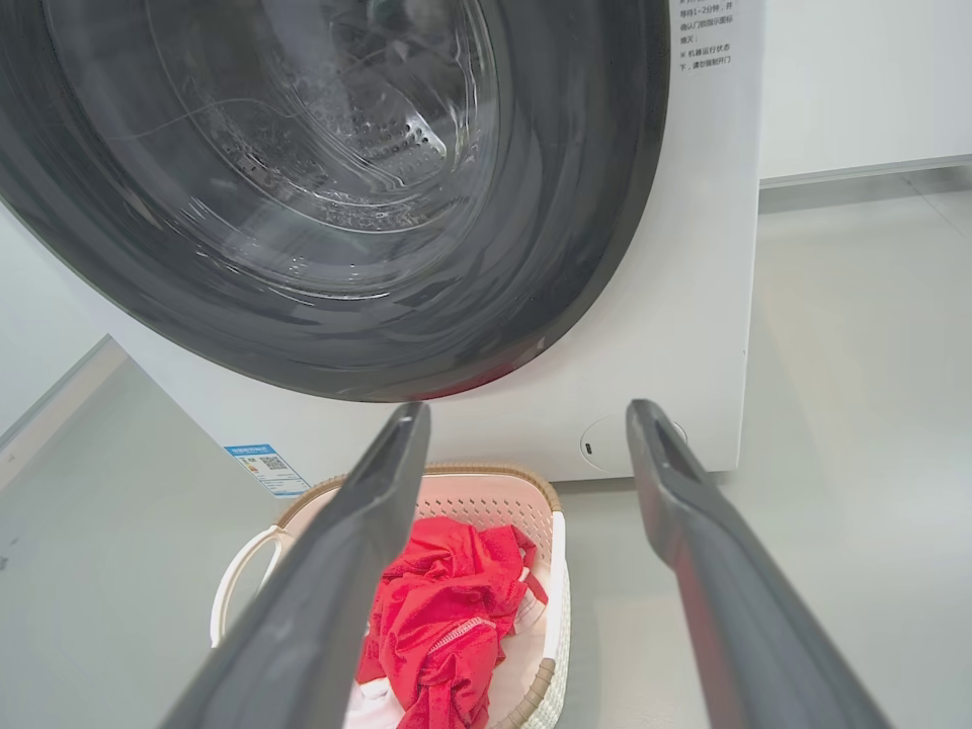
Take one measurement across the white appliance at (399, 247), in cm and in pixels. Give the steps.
Actual size ≈ 56.8 cm
Edges: (47, 247), (753, 247)
Apparent size = 753 - 47 = 706 px
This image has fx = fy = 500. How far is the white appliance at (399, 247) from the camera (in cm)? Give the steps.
Distance = focal length · actual size / apparent size = 500 · 56.8 / 706 = 40.2 cm
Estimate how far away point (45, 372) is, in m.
0.992
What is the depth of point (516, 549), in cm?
48.3
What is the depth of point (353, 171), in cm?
39.9
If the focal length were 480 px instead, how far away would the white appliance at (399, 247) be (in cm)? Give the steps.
Distance = focal length · actual size / apparent size = 480 · 56.8 / 706 = 38.6 cm
